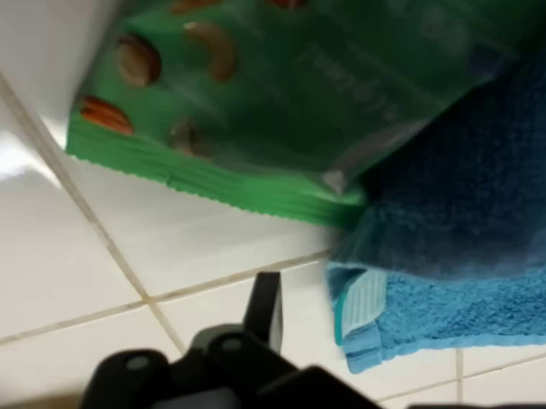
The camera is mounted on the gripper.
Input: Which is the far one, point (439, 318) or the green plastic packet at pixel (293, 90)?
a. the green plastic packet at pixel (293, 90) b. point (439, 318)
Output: b.
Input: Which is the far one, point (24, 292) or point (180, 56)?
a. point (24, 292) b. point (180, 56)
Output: a.
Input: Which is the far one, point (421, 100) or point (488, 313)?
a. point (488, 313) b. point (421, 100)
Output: a.
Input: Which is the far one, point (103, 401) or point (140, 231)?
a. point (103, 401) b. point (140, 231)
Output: b.
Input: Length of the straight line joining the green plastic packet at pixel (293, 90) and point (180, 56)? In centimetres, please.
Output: 2.5 centimetres
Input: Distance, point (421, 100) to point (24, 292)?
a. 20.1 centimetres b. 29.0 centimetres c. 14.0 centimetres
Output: c.
